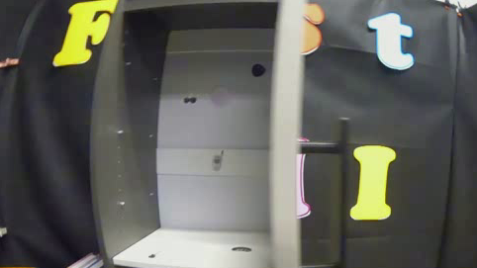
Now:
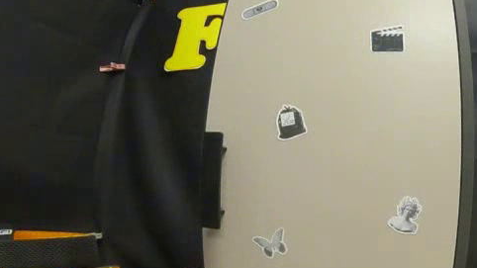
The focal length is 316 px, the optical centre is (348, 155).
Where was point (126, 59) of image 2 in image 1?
[19, 54]
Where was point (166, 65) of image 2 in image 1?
[55, 60]
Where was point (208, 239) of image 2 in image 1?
[106, 226]
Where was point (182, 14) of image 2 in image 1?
[74, 8]
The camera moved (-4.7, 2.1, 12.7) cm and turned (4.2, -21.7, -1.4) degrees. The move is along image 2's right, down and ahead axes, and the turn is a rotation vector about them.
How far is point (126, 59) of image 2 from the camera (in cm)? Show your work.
Same point in image 1: (19, 54)
Lens distortion: too large to triangulate
Depth ≈ 99.9 cm
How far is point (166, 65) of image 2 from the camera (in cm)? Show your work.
Same point in image 1: (55, 60)
Lens distortion: too large to triangulate
Depth ≈ 99.0 cm
